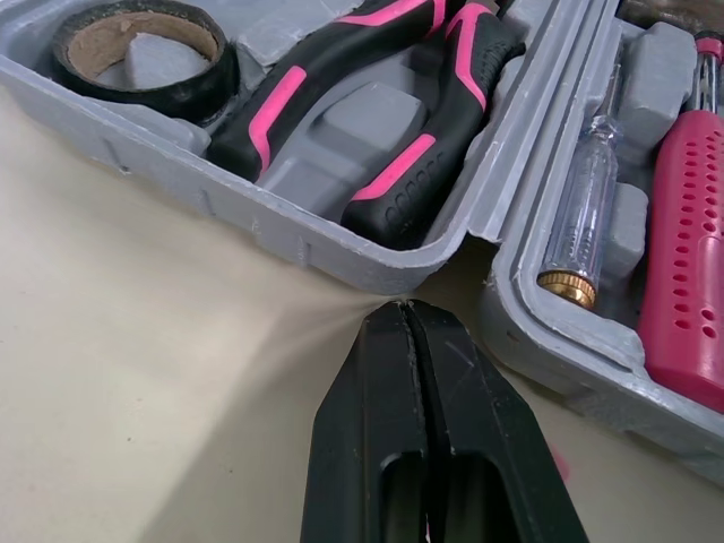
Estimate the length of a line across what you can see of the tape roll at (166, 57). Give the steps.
True span ~ 4.3 cm
Edges: (59, 30), (237, 75)
Span in pixels = sqrt((237 - 59)**2 + (75 - 30)**2) = 184 px
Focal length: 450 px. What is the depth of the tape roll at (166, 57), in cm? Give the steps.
Distance from the camera = focal length * true span / span in pixels = 450 * 4.3 / 184 = 10.5 cm
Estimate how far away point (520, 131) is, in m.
0.109
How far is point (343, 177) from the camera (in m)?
0.112
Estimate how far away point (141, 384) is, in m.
0.092
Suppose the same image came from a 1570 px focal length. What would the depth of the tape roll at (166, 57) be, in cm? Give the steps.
Distance from the camera = focal length * true span / span in pixels = 1570 * 4.3 / 184 = 36.7 cm
